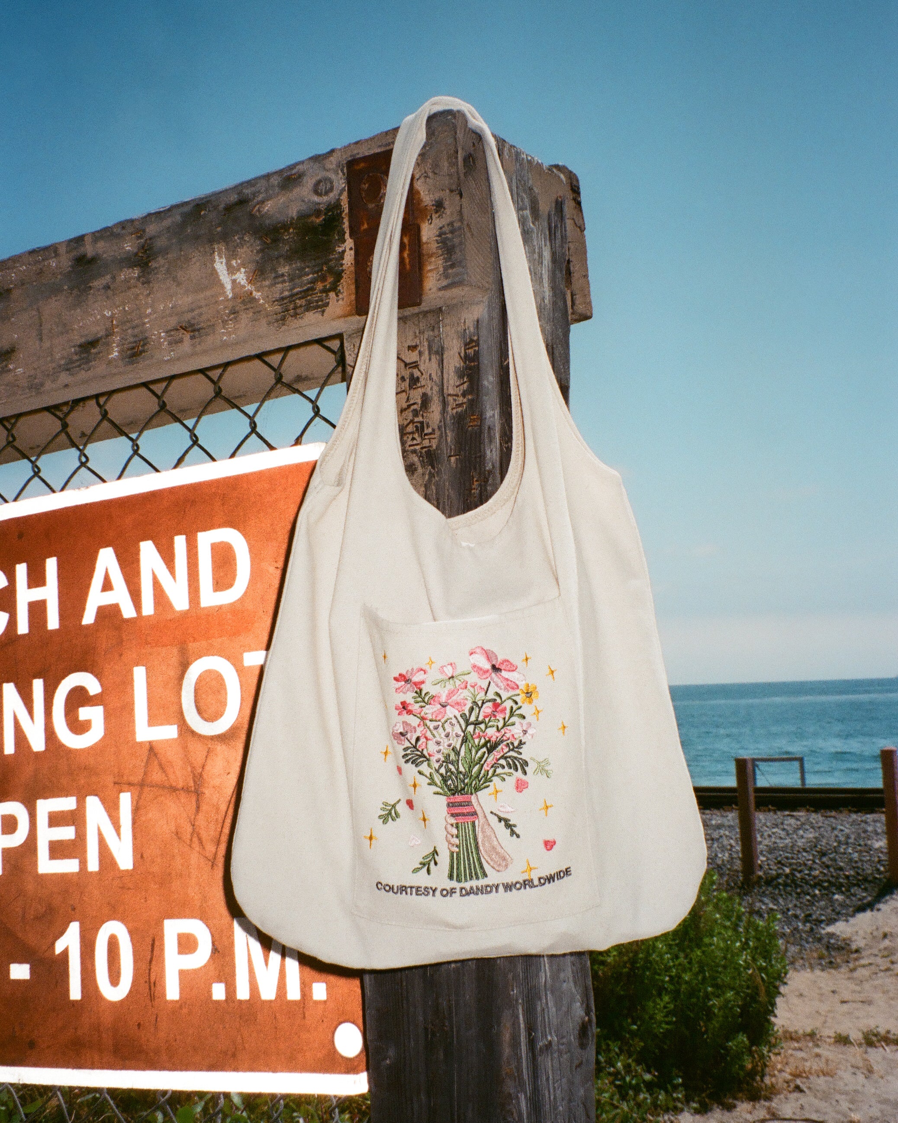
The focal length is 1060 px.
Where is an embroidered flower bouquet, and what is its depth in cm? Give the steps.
Pixel: (465, 746)
Opposite edges: (469, 651), (471, 880)
Span in pixels = sqrt((471 - 469)^2 + (880 - 651)^2) = 229 px
Real span ≈ 18.9 cm
Depth = focal length * real span / span in pixels = 1060 * 18.9 / 229 = 87.5 cm
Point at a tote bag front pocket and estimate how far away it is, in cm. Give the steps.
Pixel: (469, 772)
Opposite edges: (462, 944), (466, 621)
Span in pixels = sqrt((466 - 462)^2 + (944 - 621)^2) = 323 px
Real span ≈ 26.7 cm
Depth = focal length * real span / span in pixels = 1060 * 26.7 / 323 = 87.6 cm
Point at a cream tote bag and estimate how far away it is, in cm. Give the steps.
Pixel: (460, 684)
Opposite edges: (454, 98), (467, 953)
Span in pixels = sqrt((467 - 454)^2 + (953 - 98)^2) = 855 px
Real span ≈ 72.6 cm
Depth = focal length * real span / span in pixels = 1060 * 72.6 / 855 = 90.0 cm
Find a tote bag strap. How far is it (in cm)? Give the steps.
Pixel: (386, 305)
Opposite edges: (379, 460), (481, 117)
Span in pixels = sqrt((481 - 379)^2 + (460 - 117)^2) = 358 px
Real span ≈ 32.1 cm
Depth = focal length * real span / span in pixels = 1060 * 32.1 / 358 = 95.0 cm
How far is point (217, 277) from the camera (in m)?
1.093
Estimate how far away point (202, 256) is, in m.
1.101
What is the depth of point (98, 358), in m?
1.153
